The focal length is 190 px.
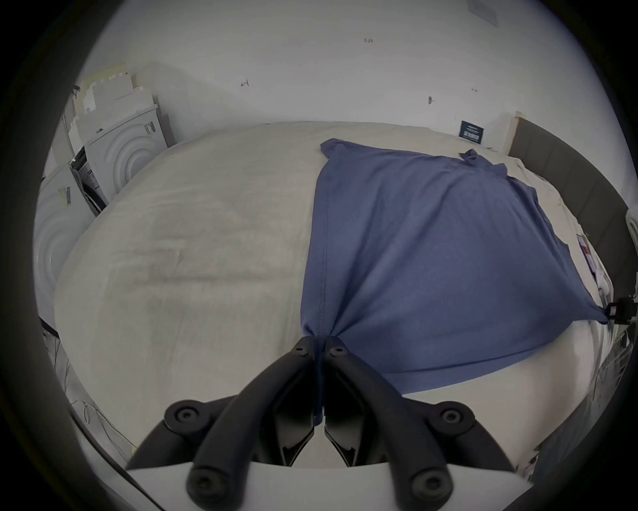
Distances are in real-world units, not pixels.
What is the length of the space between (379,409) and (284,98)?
3.060 feet

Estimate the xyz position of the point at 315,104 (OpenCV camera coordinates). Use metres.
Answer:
(-0.018, -0.621, 0.611)

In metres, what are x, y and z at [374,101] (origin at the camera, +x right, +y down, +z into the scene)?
(0.214, -0.605, 0.553)

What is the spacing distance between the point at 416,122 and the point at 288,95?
0.531 meters

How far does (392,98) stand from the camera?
52.3 centimetres

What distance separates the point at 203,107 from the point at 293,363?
1.155 m

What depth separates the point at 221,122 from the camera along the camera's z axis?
706mm

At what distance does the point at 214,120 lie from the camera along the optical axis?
2.295 ft

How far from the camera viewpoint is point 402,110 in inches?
21.45

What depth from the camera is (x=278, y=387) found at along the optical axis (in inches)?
2.41

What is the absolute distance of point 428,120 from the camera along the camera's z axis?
1.616ft

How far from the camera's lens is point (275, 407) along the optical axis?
53 mm

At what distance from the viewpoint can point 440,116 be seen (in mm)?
440

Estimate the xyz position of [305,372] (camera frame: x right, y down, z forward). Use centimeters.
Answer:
(-0.7, 5.5, 7.8)

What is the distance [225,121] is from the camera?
0.702 m
